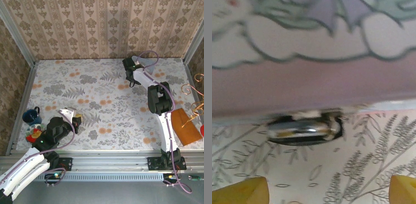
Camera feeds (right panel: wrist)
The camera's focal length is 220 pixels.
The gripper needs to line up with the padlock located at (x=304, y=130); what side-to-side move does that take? left: 0.3 inches
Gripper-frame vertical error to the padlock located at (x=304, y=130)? up: 1.4 inches
